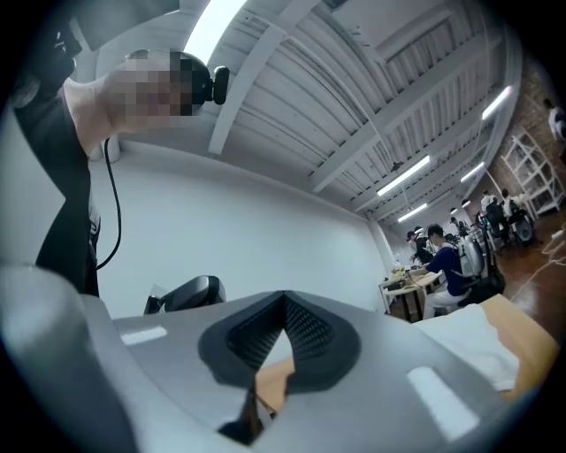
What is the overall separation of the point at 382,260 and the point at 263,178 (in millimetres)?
4125

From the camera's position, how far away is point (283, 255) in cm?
145.0

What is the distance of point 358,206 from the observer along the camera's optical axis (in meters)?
3.285

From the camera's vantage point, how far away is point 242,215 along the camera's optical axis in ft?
4.521

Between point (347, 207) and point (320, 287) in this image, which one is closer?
point (320, 287)

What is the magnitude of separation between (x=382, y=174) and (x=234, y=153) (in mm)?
3170

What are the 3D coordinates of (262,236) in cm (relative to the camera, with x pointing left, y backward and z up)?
(24.3, -139.8, -11.3)

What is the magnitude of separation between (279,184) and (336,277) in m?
1.605

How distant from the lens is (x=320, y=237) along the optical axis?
6.644 feet

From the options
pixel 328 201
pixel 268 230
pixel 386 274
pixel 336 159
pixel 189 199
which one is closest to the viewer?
pixel 189 199

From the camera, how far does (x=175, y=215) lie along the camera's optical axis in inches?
37.36

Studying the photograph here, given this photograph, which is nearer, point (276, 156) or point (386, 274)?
point (276, 156)

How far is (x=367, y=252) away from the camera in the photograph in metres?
2.976

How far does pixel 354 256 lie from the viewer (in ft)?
8.039

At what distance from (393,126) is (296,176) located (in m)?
1.710

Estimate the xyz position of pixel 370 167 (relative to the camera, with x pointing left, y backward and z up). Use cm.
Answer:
(-178.5, -239.3, 122.7)

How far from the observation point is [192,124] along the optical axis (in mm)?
1182

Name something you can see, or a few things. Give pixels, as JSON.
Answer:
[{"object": "cloth", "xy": [469, 346]}]
